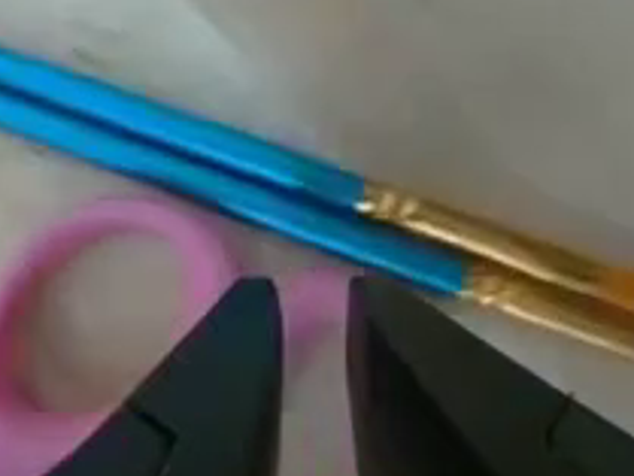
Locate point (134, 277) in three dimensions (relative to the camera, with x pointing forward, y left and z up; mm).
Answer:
(127, 24, -5)

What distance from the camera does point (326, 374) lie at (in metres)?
0.128

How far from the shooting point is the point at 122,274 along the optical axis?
0.417 ft

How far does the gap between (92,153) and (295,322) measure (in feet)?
0.111

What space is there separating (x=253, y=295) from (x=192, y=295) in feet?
0.094

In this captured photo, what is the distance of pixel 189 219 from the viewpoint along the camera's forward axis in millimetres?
126

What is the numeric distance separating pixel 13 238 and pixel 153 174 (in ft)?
0.067

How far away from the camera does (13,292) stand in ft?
0.413

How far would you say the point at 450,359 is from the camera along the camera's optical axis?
3.38 inches

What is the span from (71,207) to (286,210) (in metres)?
0.028

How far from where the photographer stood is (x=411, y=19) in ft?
0.422

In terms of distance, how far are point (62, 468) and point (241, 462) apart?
0.012 m

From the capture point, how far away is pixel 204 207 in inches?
5.01

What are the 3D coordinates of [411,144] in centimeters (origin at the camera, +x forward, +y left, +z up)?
(12.8, -1.2, 1.2)

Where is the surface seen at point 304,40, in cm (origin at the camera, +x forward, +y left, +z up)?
(12.8, 0.2, 2.6)

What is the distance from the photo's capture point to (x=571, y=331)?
128 mm

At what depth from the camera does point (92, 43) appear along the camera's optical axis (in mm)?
127

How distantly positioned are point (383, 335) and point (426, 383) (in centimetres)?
1.1
